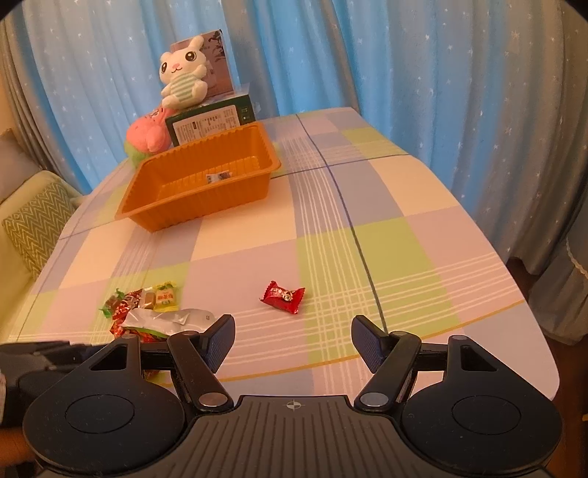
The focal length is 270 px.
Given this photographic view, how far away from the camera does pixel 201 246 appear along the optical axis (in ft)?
1.23

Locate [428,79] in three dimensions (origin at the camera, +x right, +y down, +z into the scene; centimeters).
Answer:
(41.2, -53.4, 64.2)

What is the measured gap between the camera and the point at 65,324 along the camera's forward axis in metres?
0.30

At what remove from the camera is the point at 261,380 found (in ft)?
0.74

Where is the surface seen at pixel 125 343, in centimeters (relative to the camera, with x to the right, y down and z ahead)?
(-5.6, 3.0, 7.6)

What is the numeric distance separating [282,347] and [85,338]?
274 mm

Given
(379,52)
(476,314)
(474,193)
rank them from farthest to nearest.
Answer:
(474,193)
(379,52)
(476,314)

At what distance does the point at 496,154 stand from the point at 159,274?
1.12 meters

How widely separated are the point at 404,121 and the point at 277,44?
49.1cm

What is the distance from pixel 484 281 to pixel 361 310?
0.15 meters

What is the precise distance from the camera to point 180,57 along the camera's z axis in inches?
18.90

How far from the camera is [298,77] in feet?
2.58

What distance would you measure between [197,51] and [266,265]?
0.56 m

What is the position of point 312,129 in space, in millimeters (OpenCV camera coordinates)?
(46, -308, 630)

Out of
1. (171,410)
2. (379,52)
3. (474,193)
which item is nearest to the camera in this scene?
(171,410)

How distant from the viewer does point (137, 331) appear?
0.26 metres

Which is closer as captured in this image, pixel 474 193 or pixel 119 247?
pixel 119 247

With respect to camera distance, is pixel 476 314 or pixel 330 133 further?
pixel 330 133

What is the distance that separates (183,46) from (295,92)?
0.43m

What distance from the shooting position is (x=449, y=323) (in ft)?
0.75

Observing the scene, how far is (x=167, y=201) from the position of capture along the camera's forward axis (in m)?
0.36

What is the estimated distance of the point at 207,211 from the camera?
1.383ft

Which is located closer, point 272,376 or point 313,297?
point 272,376
